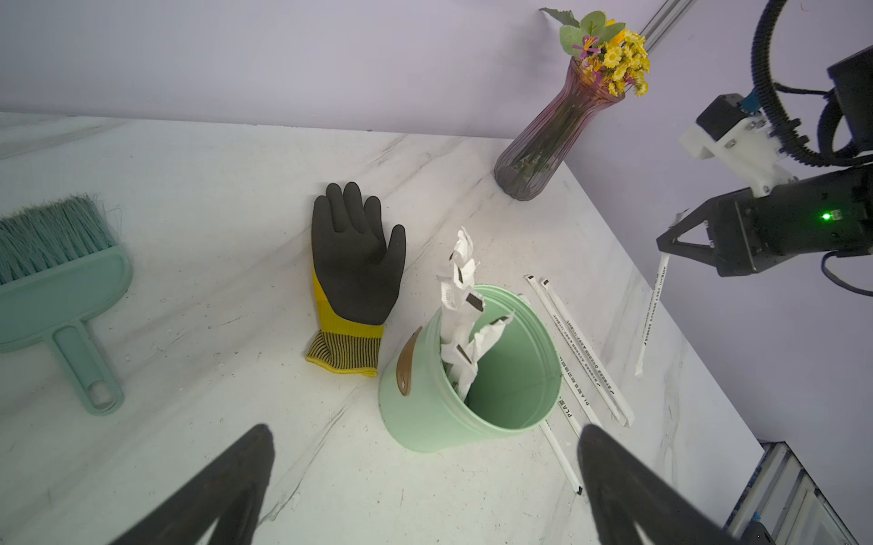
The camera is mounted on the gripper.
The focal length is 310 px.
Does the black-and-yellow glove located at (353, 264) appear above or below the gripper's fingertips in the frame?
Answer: Above
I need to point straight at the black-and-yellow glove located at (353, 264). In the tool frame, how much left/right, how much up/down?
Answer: Left: 9.1 cm; down: 7.5 cm
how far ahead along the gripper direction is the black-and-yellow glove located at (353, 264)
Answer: 27.0 cm
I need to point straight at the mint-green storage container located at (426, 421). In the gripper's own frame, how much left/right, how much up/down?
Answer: Left: 0.2 cm; down: 12.0 cm
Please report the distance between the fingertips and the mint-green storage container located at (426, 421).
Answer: 15.7 cm
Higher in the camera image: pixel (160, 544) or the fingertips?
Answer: The fingertips
